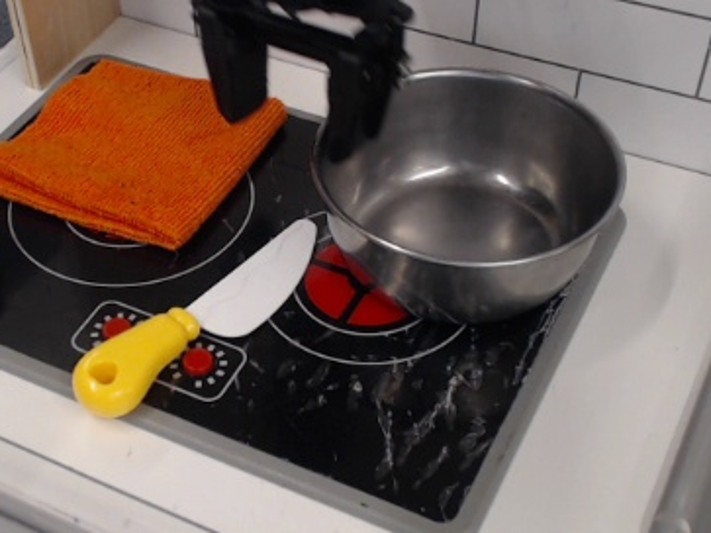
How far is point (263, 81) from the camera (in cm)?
51.4
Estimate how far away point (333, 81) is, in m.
0.454
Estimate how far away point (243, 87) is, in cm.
50.4
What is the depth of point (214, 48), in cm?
48.4
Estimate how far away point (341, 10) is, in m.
0.441
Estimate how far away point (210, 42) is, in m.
0.483
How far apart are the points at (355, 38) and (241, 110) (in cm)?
7.8
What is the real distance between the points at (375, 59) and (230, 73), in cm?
7.1
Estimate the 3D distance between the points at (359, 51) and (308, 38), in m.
0.028
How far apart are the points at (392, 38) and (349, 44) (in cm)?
1.7
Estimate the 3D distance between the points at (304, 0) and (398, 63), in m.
0.042
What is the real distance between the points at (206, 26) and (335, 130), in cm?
6.9
